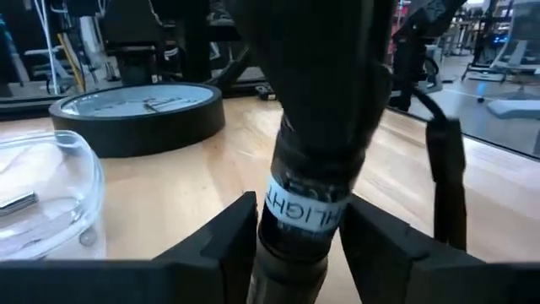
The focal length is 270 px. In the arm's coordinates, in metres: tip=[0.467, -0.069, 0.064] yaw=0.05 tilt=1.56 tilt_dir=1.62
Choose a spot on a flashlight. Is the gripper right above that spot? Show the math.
Flashlight: pixel (308, 212)
Going straight down, the gripper lands: below the image
Offset right in the image ≈ 0.001 m
Offset up in the image ≈ -0.026 m (as if seen from straight overhead; perspective puts the point's pixel above the landing spot)
Image right, in the arm's axes = (cos(yaw), sin(yaw)) = (cos(0.05), sin(0.05)) = (0.999, 0.050)
Image up, in the arm's axes = (-sin(yaw), cos(yaw)) = (-0.050, 0.999)
Move = offset right × image right + offset up × image up = 0.001 × (0.999, 0.050) + (-0.026) × (-0.050, 0.999) = (0.002, -0.026) m
New position = tip + move = (0.467, -0.069) + (0.002, -0.026) = (0.469, -0.095) m
Length of the move = √(0.002² + (-0.026)²) = 0.026 m
Lined up (within 0.02 m)? 0.026 ≥ 0.02, so no
